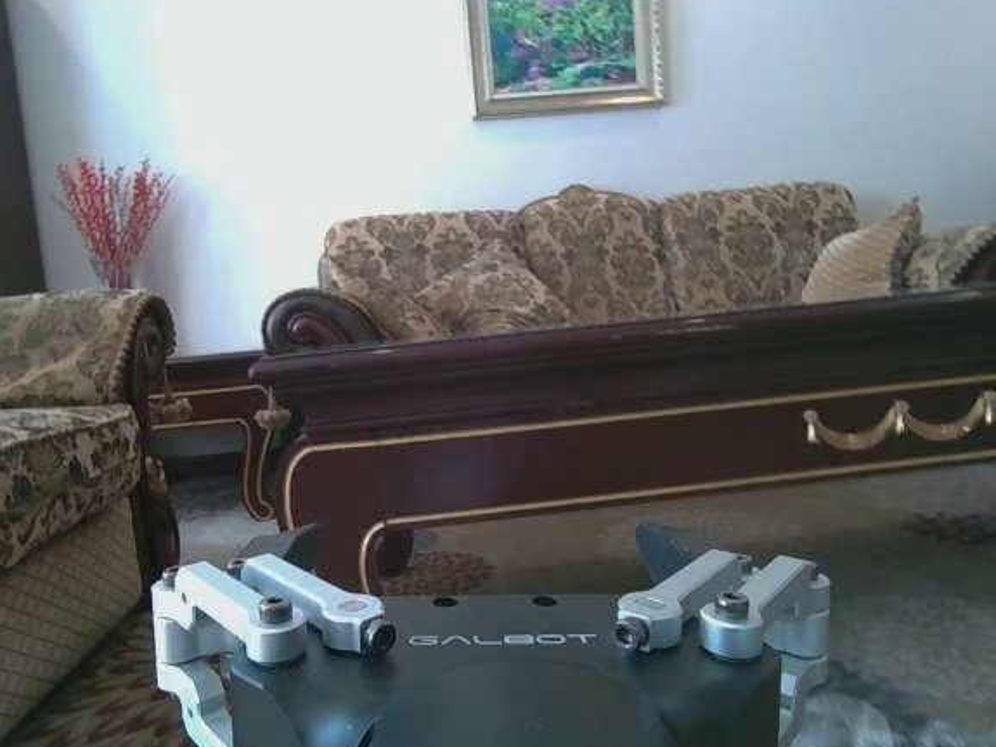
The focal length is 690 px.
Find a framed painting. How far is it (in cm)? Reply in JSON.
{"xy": [563, 33], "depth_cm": 279.9}
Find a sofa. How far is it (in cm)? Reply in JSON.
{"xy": [598, 259], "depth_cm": 255.9}
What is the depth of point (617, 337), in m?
0.74
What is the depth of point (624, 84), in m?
2.83
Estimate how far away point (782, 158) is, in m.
2.89
